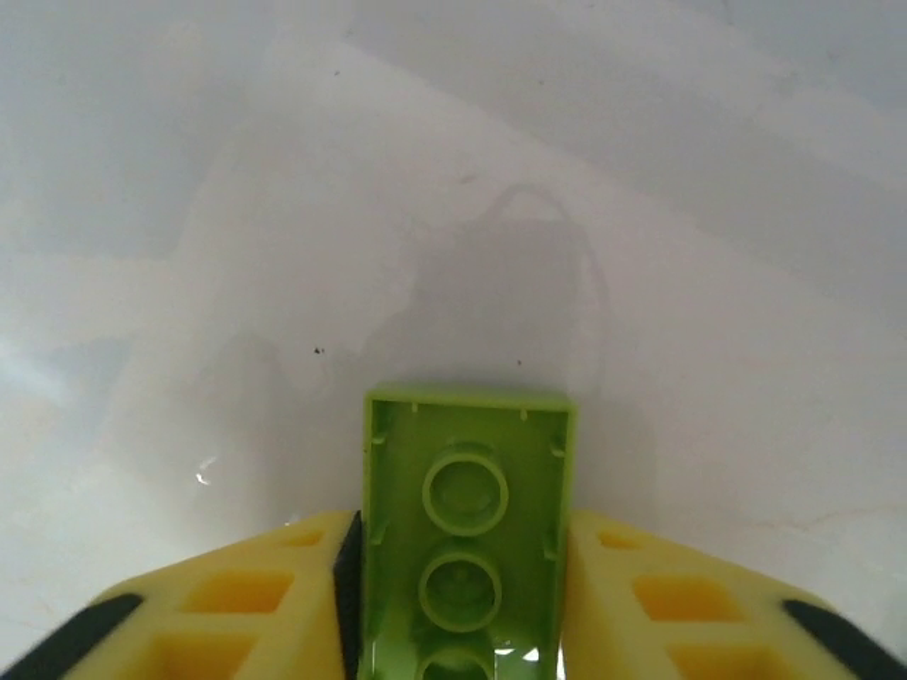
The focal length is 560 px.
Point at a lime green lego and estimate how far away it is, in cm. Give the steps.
Position in the image: (468, 466)
Opposite edges: (365, 532), (564, 537)
Span in the image = sqrt((564 - 365)^2 + (537 - 532)^2) = 199 px
Actual span ≈ 3.0 cm
Depth = focal length * actual span / span in the image = 560 * 3.0 / 199 = 8.4 cm
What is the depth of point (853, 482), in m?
0.09
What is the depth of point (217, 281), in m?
0.10
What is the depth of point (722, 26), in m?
0.09
